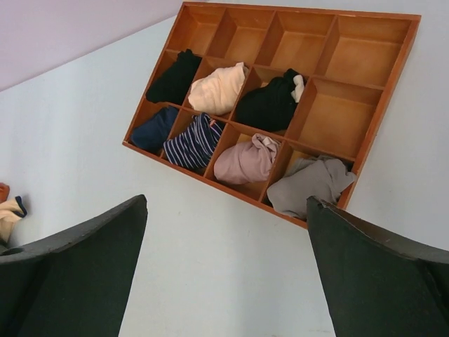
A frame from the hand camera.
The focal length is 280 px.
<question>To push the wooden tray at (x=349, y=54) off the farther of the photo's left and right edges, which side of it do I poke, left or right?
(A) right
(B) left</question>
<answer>(A)</answer>
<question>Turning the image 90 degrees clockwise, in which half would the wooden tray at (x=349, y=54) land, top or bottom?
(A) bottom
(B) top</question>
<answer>(A)</answer>
